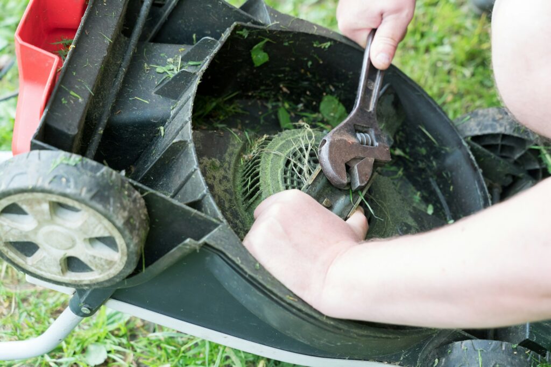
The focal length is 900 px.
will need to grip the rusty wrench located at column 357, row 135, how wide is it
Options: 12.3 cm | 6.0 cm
6.0 cm

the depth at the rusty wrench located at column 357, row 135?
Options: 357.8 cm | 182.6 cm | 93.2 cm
93.2 cm

